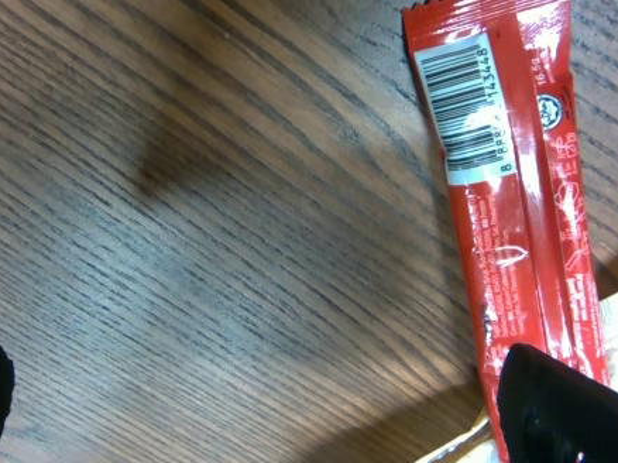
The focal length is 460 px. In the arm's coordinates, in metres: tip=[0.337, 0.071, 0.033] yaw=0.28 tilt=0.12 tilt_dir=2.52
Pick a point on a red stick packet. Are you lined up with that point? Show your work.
Red stick packet: pixel (490, 33)
Spot straight below the gripper: (256, 275)
Gap right in the picture ≈ 0.052 m
Gap up in the picture ≈ 0.067 m
Picture right, in the arm's axes = (cos(yaw), sin(yaw)) = (cos(0.28), sin(0.28)) = (0.961, 0.276)
Picture up, in the arm's axes = (-sin(yaw), cos(yaw)) = (-0.276, 0.961)
Move = gap right * picture right + gap up * picture up = 0.052 * (0.961, 0.276) + 0.067 * (-0.276, 0.961) = (0.031, 0.079) m
New position = tip + move = (0.337, 0.071) + (0.031, 0.079) = (0.368, 0.150) m
Length of the move = sqrt(0.031^2 + 0.079^2) = 0.085 m
Lined up (within 0.02 m)? 0.085 >= 0.02, so no
